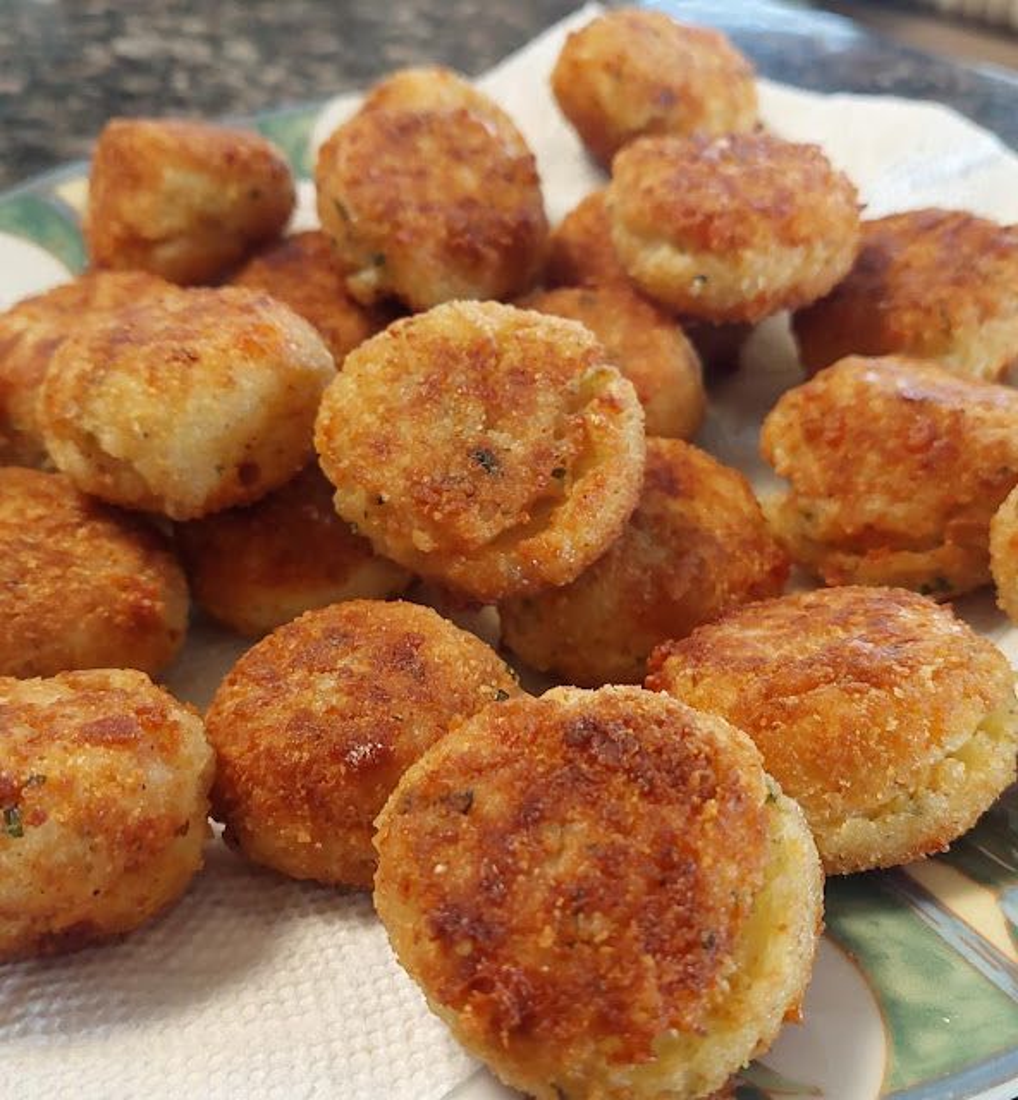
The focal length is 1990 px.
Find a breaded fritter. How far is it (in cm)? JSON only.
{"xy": [484, 447], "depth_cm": 28.4}
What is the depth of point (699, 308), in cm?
32.8
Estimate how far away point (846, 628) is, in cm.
27.1
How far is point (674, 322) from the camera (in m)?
0.336
